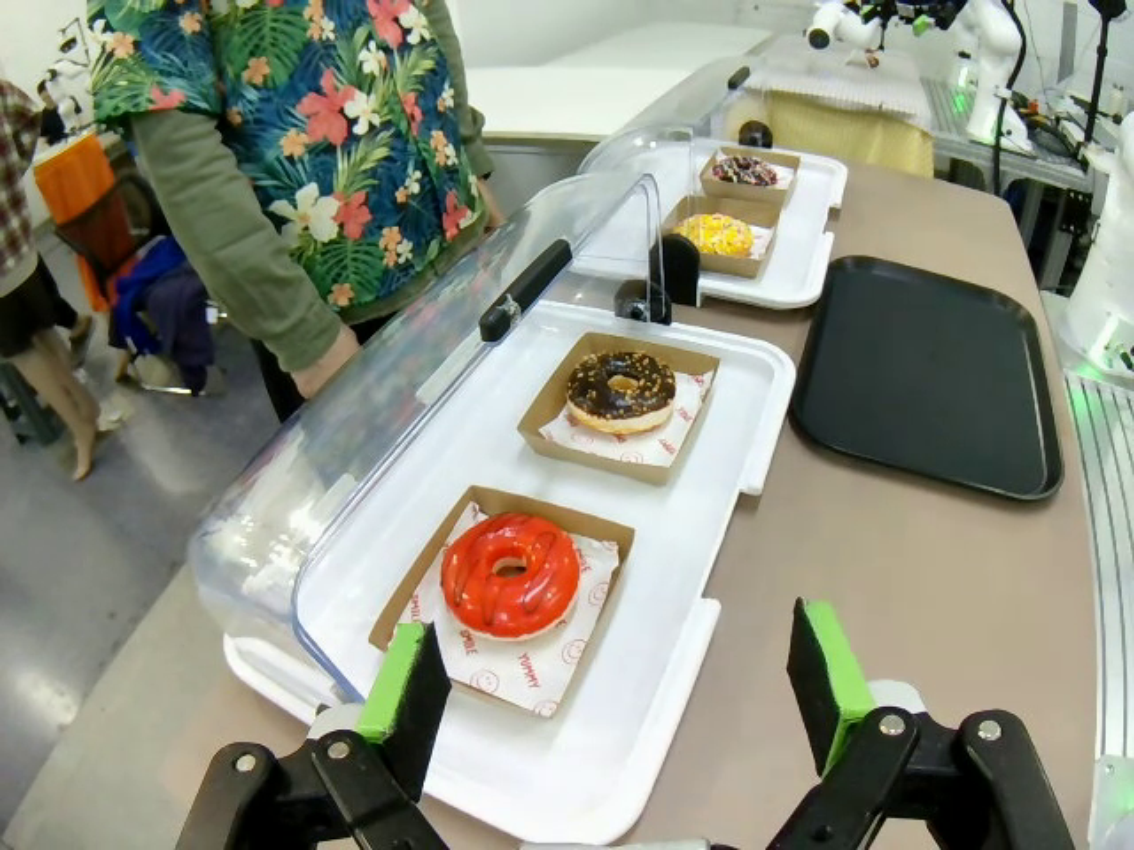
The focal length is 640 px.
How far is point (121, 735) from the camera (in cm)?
114.0
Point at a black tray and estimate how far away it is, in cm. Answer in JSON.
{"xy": [924, 379], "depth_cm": 56.1}
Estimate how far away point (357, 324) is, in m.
0.763
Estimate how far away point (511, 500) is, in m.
0.473
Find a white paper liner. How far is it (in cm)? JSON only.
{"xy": [528, 673], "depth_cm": 39.2}
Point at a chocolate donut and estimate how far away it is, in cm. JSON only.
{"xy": [621, 390], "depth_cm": 55.3}
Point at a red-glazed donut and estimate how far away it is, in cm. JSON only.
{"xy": [509, 571], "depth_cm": 43.0}
